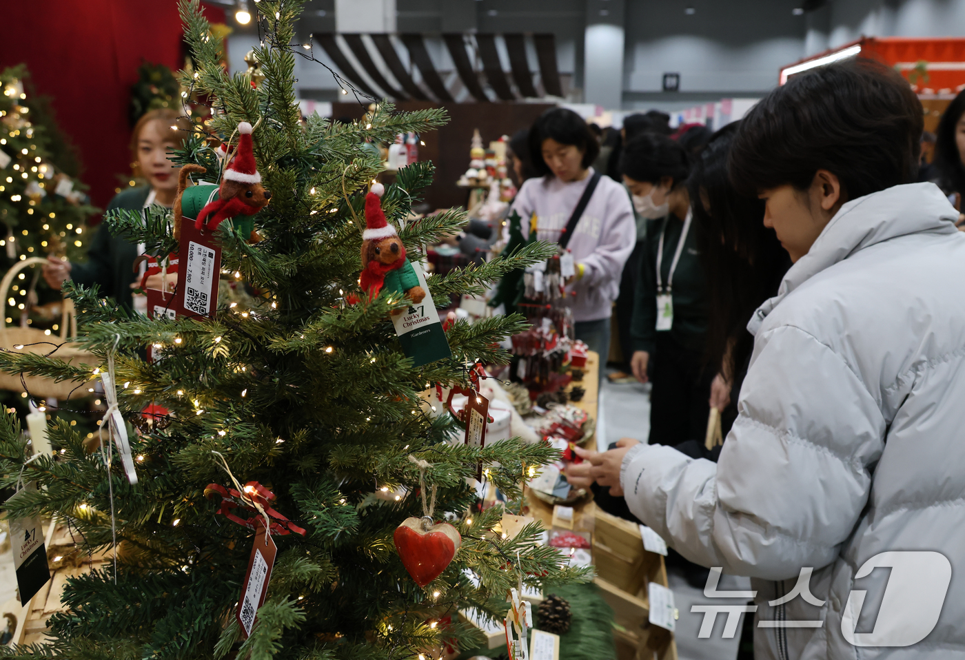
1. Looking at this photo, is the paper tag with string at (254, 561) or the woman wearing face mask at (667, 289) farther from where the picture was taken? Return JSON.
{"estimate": "woman wearing face mask"}
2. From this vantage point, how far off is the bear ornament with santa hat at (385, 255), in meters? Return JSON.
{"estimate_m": 0.785}
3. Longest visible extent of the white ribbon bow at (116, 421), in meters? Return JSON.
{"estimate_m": 0.116}
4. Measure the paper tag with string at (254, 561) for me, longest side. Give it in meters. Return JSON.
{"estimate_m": 0.164}
